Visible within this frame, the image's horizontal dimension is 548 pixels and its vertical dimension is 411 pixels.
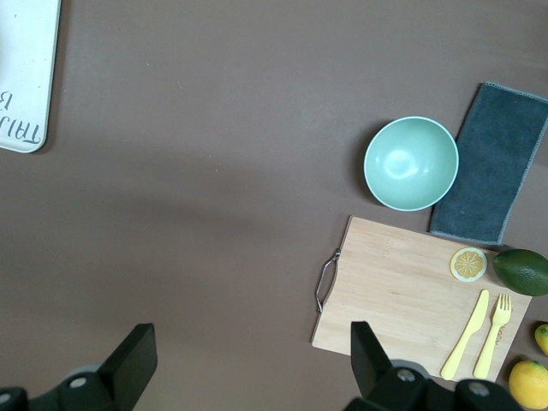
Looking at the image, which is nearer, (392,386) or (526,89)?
(392,386)

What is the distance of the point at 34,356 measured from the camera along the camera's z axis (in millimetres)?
594

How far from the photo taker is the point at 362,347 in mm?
127

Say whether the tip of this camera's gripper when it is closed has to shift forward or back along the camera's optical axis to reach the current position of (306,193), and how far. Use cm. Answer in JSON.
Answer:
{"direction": "forward", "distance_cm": 36.4}

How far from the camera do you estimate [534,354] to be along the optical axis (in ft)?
1.88

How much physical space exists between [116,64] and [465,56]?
523 mm

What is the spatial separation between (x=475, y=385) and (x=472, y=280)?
20.39 inches

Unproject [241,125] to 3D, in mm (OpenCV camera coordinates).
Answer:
(-52, -126, 511)

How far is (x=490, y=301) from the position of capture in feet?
1.79

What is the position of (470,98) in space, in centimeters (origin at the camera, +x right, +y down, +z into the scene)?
(29.4, -16.5, 49.7)

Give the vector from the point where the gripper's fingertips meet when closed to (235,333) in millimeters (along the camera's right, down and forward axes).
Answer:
(-60, 161, 412)

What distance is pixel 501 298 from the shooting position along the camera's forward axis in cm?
54.2

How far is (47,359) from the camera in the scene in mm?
594

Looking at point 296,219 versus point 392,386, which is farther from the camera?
point 296,219

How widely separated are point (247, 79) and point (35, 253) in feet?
1.50

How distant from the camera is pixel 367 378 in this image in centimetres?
12.0

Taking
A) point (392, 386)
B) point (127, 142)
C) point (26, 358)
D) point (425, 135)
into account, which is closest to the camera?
point (392, 386)

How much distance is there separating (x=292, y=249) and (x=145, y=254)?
24.5 cm

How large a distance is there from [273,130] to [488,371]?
1.810 ft

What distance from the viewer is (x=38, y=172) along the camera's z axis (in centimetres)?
53.1

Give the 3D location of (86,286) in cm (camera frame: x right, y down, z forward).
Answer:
(-32.5, 13.7, 56.6)

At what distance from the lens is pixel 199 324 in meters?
0.57

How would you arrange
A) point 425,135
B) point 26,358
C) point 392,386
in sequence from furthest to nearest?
point 26,358 → point 425,135 → point 392,386

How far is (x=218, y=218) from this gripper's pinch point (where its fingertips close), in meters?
0.39

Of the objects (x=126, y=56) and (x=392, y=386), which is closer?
(x=392, y=386)

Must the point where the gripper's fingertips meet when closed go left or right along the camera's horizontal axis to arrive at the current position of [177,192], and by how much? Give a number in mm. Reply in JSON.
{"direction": "left", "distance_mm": 147}

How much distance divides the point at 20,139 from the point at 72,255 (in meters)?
0.20
